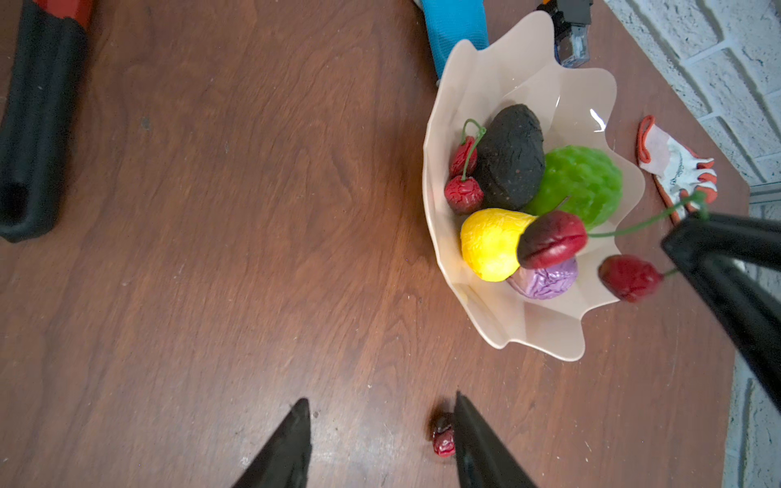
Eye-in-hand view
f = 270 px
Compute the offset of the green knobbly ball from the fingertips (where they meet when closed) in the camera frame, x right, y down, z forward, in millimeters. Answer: (162, -110, 129)
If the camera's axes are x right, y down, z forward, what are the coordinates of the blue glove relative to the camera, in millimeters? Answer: (62, -194, 242)
